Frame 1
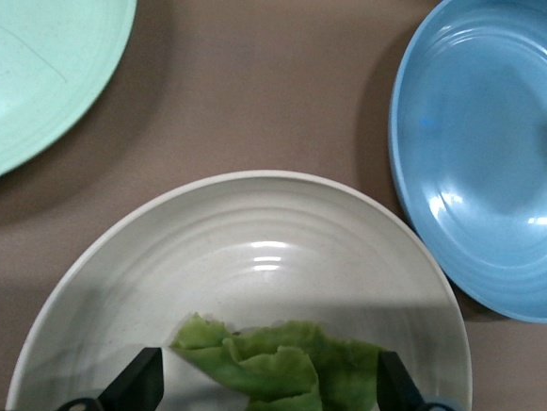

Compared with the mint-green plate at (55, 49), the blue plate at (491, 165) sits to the right in the photo.
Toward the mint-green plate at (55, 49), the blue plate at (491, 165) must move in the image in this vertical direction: up.
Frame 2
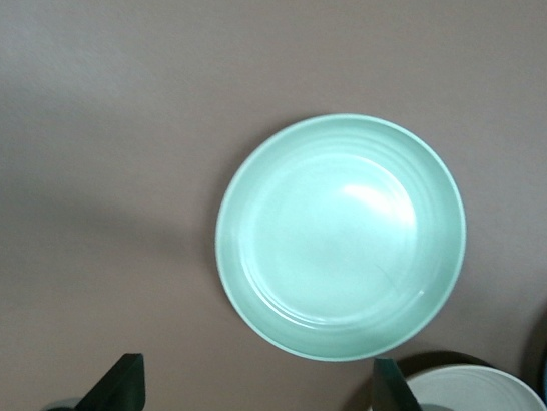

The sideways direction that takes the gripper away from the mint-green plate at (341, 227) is left.
